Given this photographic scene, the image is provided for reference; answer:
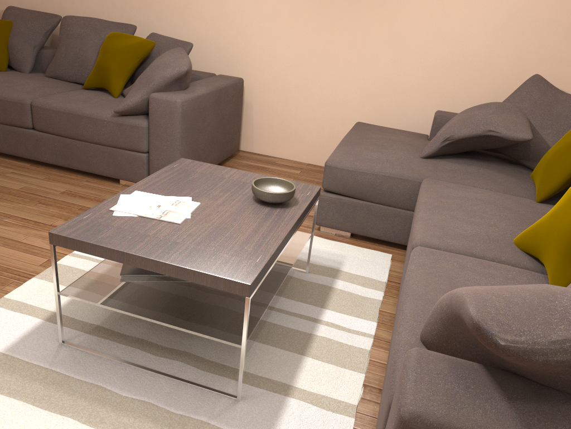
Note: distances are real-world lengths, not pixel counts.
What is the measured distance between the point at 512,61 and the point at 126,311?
3.63 metres

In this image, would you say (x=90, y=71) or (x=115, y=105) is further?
(x=90, y=71)

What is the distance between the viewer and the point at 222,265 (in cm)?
187

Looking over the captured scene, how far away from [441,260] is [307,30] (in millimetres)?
3005

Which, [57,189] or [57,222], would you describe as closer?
[57,222]

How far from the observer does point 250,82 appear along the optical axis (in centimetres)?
477

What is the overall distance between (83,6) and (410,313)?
476cm

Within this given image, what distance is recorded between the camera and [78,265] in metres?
2.76

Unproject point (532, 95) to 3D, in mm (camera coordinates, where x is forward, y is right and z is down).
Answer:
(3505, 1753, -840)

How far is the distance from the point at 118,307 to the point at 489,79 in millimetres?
3543

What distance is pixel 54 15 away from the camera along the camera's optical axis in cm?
475

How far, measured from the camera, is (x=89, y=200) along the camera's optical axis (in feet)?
11.7

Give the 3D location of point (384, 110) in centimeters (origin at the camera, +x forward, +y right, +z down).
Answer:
(449, 90, -95)

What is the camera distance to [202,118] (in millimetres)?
3861

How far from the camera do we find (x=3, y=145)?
4.07 meters

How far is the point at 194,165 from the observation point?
112 inches

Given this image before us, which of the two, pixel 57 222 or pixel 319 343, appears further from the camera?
pixel 57 222

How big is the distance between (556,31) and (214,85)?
2738 mm

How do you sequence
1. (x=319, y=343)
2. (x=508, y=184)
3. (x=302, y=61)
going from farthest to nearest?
1. (x=302, y=61)
2. (x=508, y=184)
3. (x=319, y=343)

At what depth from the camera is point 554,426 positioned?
103cm

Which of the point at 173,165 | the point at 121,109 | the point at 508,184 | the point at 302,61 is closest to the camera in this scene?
the point at 173,165

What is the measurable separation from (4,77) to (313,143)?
279 centimetres

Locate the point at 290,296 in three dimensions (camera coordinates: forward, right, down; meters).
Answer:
(2.71, 0.03, 0.45)
